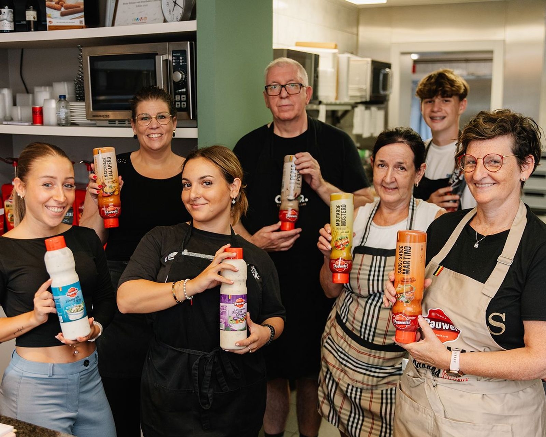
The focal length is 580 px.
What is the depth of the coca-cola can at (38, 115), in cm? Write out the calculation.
Edge pixels: (37, 106), (38, 125)
True size ≈ 10.2 cm
Apparent size = √((38 - 37)² + (125 - 106)²) = 19 px
Depth = focal length × true size / apparent size = 580 × 10.2 / 19 = 311.4 cm
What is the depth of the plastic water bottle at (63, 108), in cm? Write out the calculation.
Edge pixels: (62, 94), (63, 126)
True size ≈ 16.5 cm
Apparent size = √((63 - 62)² + (126 - 94)²) = 32 px
Depth = focal length × true size / apparent size = 580 × 16.5 / 32 = 299.1 cm
